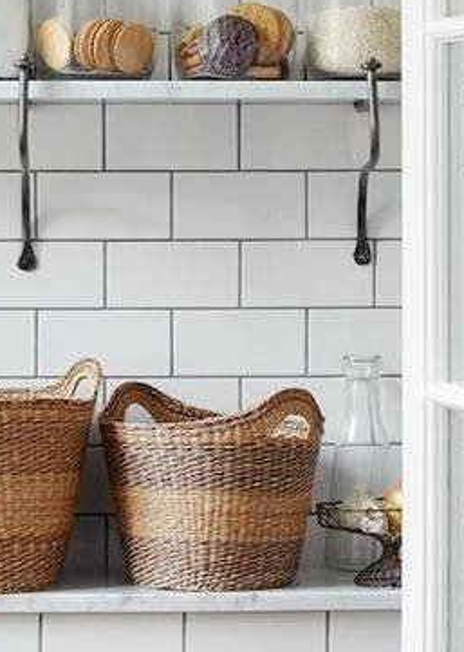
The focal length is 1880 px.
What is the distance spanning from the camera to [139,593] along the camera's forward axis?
2343 mm

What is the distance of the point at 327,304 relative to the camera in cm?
253

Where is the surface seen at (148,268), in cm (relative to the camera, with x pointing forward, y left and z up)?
(251, 11, 8)

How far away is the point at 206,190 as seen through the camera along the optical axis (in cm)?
251

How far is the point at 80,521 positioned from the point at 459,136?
0.86m

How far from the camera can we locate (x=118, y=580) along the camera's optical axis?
2.43 m

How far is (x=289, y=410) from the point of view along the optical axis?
7.58 ft

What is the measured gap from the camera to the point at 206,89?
88.8 inches

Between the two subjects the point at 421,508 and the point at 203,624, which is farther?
the point at 203,624

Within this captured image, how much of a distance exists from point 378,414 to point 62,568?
46 cm

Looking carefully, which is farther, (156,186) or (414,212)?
(156,186)

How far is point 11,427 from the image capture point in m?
2.24

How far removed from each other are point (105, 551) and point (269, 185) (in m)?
0.54

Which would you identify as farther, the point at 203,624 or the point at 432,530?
the point at 203,624

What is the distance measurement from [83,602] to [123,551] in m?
0.11

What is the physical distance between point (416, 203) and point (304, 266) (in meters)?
0.56

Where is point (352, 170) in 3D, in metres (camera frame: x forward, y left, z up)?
(2.52, -0.16, 0.21)

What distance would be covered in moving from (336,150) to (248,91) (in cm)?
28

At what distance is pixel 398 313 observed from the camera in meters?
2.55

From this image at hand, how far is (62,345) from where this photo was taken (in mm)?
2501

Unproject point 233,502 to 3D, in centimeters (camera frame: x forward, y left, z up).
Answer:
(228, 0, -21)
